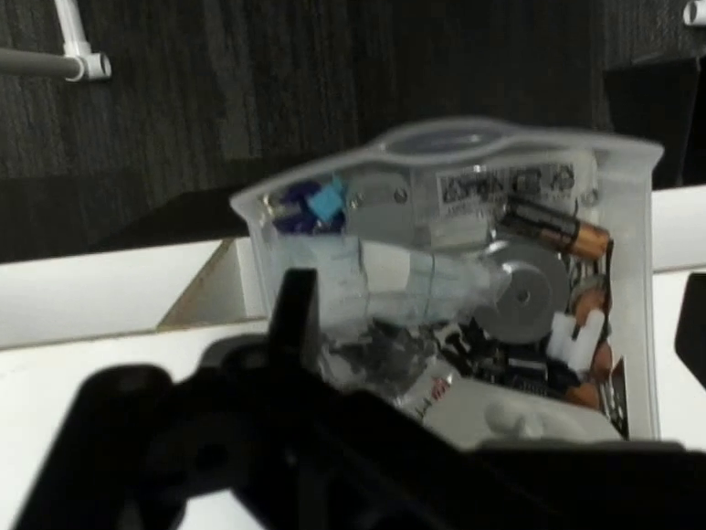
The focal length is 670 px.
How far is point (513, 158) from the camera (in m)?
0.28
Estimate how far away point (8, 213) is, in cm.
117.6
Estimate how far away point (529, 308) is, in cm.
29.1
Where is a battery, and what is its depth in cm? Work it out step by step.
Pixel: (569, 236)
Endpoints: (501, 211), (607, 248)
Span in pixels = √((607 - 501)² + (248 - 211)²) = 112 px
Real span ≈ 4.9 cm
Distance = focal length × real span / span in pixels = 670 × 4.9 / 112 = 29.3 cm
